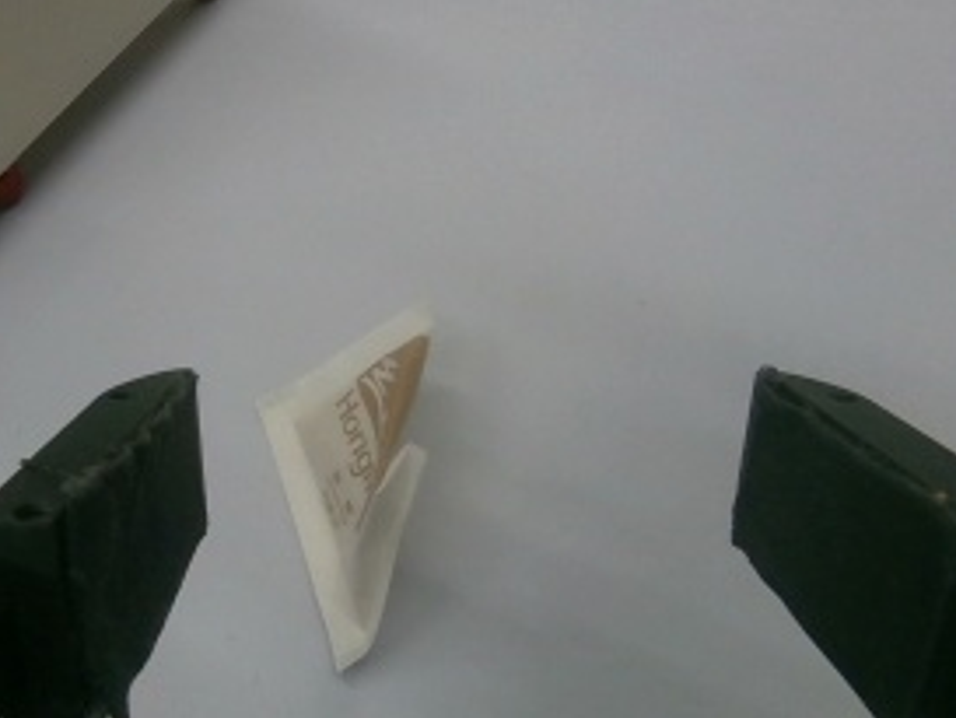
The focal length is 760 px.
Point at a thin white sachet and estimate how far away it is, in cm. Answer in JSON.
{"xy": [337, 415], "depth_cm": 17.1}
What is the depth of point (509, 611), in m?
0.151
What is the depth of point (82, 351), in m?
0.203
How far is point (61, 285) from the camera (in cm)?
21.8
